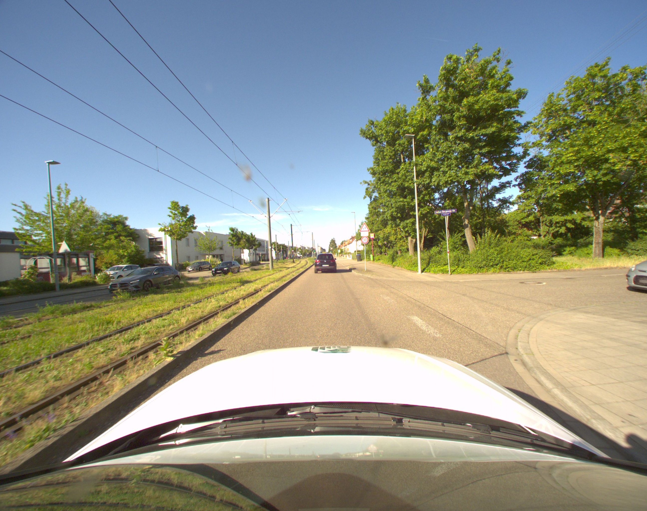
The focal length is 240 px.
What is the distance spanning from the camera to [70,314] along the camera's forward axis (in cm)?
771

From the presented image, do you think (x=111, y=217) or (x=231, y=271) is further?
(x=111, y=217)

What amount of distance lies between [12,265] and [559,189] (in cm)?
4162

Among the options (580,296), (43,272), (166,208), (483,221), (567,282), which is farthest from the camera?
(43,272)

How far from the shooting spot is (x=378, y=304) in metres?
7.31

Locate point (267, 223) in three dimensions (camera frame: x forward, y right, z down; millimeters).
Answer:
(23814, -5924, -2984)

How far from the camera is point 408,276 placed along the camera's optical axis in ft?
46.9

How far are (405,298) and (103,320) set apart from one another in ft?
27.5

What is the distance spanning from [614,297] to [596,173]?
30.7 feet

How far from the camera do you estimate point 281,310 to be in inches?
270

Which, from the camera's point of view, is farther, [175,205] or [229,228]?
[229,228]

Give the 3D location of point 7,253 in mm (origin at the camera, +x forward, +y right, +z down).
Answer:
(21137, -27955, -62)

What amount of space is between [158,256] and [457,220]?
147 feet

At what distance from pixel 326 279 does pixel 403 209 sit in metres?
8.00

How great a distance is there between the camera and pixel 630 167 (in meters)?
11.4

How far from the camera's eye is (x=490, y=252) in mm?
13988

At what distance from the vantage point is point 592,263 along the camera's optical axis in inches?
552

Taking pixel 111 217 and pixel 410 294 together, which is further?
pixel 111 217

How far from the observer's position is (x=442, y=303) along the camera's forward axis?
7052mm

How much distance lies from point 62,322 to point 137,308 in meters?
1.62

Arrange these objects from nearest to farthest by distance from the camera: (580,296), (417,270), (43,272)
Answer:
(580,296), (417,270), (43,272)

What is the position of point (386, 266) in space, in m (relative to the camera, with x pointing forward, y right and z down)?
(21.04, 5.07, 1.09)

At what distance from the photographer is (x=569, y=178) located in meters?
13.8
